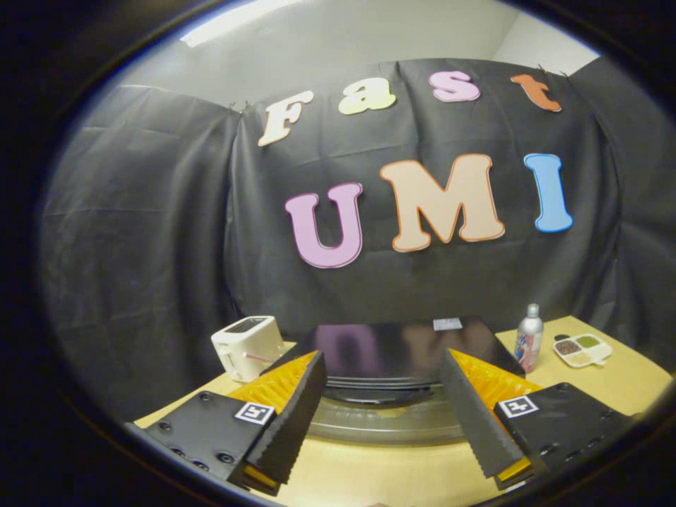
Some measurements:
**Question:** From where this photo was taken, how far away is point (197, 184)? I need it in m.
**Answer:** 0.844 metres.

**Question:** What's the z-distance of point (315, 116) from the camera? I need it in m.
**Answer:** 0.786 metres.

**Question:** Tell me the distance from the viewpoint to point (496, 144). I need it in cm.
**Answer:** 52.7 centimetres.

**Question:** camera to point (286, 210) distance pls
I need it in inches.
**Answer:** 33.0 inches.

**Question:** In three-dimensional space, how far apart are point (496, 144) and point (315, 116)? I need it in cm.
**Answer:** 69.0 centimetres.

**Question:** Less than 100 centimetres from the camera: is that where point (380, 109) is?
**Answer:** Yes.

